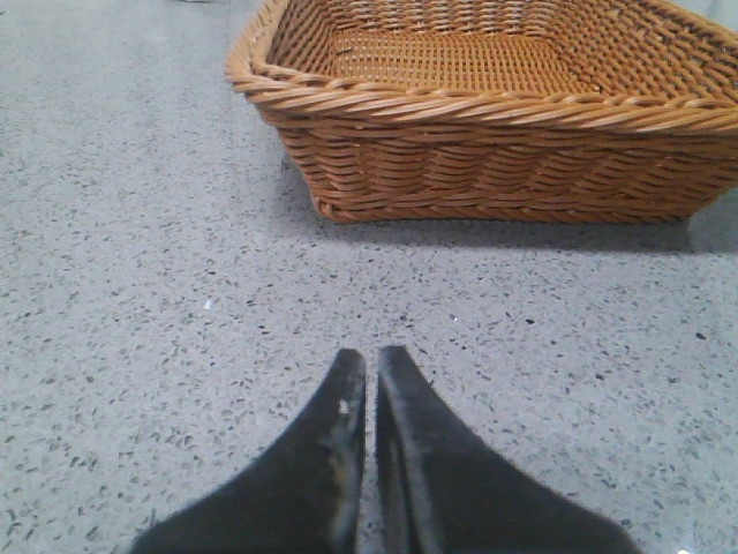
measured depth of point x=378, y=387: 103 millimetres.
measured depth of the brown wicker basket located at x=497, y=150: 197 millimetres.
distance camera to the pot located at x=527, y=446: Not in the image.
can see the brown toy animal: No.
